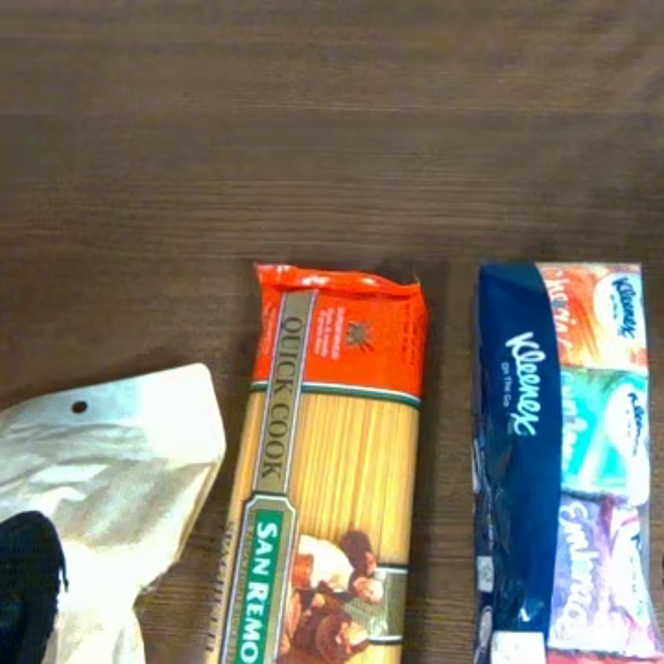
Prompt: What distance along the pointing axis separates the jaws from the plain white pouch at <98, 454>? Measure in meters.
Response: approx. 0.163 m

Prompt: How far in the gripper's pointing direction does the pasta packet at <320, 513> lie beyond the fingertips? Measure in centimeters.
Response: approx. 13.1 cm

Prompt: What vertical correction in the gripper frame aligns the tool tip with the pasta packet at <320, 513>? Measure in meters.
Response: down: 0.115 m

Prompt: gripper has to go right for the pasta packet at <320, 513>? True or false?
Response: false

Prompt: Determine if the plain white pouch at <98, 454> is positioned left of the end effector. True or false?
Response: true

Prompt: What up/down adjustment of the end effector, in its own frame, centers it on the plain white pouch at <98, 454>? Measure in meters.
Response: down: 0.108 m

